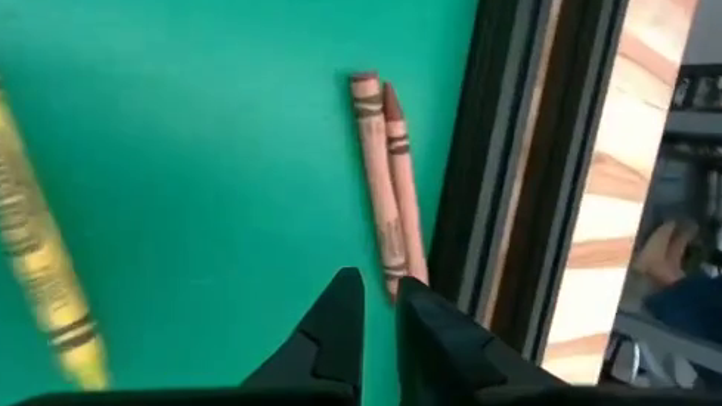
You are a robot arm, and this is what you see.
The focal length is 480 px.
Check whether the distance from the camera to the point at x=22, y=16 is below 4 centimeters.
no
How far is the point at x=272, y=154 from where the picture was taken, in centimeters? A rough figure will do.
14
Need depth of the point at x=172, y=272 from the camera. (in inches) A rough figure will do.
5
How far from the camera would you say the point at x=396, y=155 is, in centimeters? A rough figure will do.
17
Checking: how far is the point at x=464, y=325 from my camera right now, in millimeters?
80
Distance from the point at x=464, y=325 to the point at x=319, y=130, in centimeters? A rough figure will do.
9
